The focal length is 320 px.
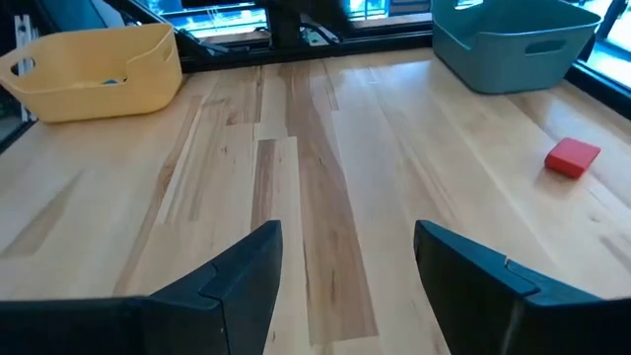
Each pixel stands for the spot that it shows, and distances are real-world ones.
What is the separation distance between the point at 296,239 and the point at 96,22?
0.53m

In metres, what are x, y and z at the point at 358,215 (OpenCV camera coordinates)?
(0.031, 0.032, 0.274)

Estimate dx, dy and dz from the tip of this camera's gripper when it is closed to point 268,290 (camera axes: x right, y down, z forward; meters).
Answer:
(-0.025, 0.012, -0.021)

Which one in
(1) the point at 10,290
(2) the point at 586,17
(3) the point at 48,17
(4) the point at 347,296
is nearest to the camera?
(4) the point at 347,296

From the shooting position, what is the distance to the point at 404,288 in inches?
8.73

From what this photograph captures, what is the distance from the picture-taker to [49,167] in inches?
14.04

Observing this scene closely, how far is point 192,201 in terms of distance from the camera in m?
0.30

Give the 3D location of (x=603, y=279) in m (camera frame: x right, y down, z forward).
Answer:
(0.191, 0.069, 0.216)

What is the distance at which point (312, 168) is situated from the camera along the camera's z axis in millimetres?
324

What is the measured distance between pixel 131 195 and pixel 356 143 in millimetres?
233

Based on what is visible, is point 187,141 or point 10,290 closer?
point 10,290

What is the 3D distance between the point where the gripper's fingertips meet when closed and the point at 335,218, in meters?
0.17

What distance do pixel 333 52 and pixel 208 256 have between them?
1.323 ft

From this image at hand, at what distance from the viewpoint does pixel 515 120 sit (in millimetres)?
362

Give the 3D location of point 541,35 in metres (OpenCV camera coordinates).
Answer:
(0.240, -0.155, 0.347)

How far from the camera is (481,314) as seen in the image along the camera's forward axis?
0.228 feet

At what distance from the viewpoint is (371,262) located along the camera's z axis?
0.784 feet

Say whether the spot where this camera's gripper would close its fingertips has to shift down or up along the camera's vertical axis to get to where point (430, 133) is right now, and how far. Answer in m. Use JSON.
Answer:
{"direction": "up", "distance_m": 0.068}

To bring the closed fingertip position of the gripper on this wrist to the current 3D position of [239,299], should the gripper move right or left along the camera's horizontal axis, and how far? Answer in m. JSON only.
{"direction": "left", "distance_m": 0.028}

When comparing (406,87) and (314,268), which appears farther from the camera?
(406,87)

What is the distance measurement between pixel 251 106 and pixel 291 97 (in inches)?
2.17

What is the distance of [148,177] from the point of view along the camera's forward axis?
13.10 inches

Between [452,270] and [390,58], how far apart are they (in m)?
0.49

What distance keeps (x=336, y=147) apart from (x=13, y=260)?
300 mm

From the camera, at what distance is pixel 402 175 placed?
0.31 m

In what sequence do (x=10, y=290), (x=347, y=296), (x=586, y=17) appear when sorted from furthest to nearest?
(x=586, y=17) → (x=10, y=290) → (x=347, y=296)
